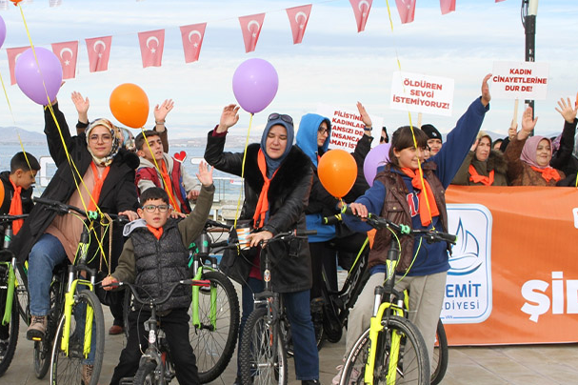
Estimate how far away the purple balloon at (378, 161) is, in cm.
668.8
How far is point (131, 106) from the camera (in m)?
5.738
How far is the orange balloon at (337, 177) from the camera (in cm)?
533.6
